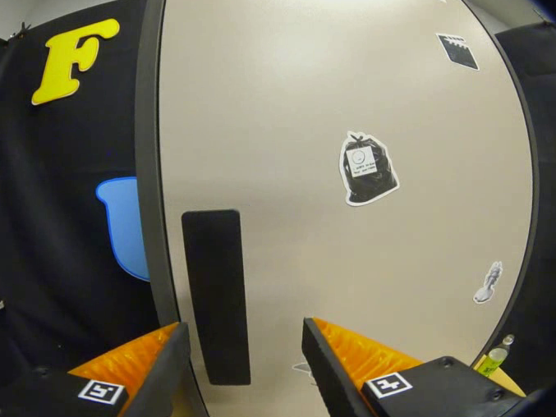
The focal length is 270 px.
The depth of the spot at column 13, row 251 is 48.2 centimetres.
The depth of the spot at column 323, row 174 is 17.9 centimetres.
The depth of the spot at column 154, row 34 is 15.0 centimetres.
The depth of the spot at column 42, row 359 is 49.0 centimetres.
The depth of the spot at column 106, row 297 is 58.2 centimetres.
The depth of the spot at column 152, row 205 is 16.5 centimetres.
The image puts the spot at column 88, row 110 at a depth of 52.0 centimetres.
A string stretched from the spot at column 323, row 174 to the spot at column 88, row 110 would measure 66.7 centimetres.
